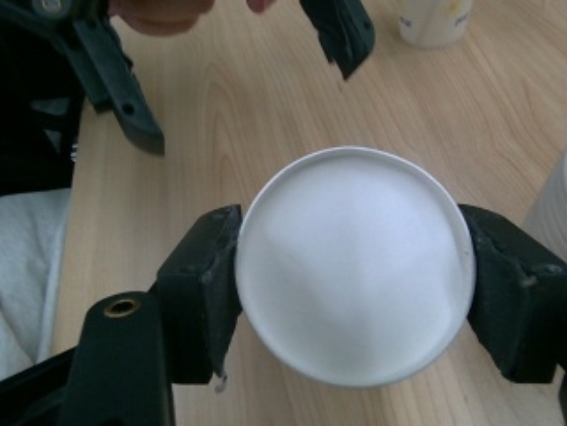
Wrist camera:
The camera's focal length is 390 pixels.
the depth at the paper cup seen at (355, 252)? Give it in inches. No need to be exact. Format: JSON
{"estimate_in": 3}
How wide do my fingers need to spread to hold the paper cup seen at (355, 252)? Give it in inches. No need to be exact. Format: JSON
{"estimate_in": 2}
